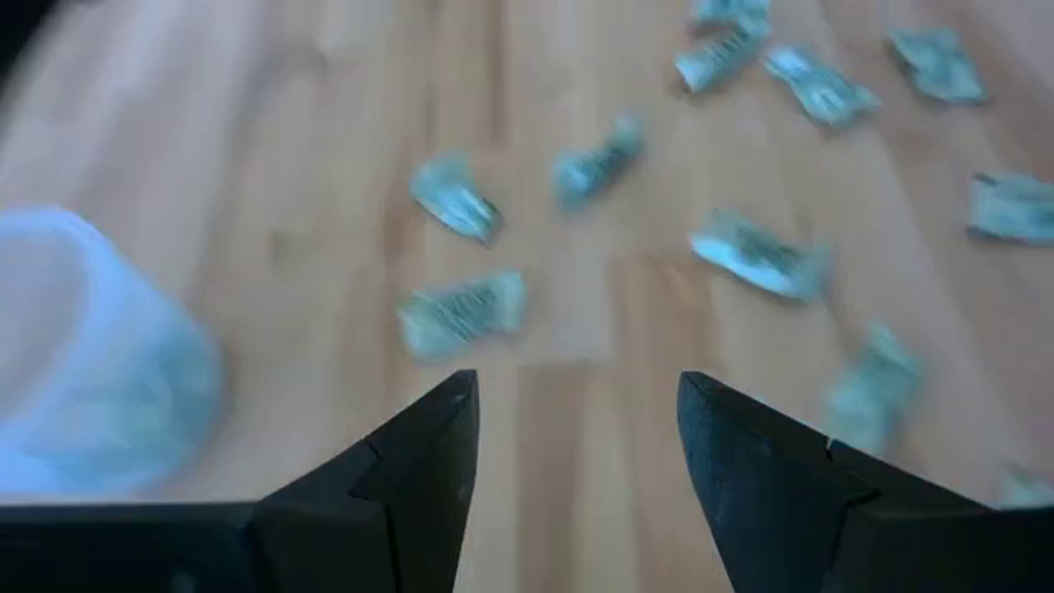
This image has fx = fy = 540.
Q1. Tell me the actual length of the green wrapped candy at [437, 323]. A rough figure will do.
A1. 2 in

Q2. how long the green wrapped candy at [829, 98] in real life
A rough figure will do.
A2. 2 in

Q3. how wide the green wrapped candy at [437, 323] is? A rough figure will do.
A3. 1 in

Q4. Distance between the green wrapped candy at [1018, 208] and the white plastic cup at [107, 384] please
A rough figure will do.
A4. 14 in

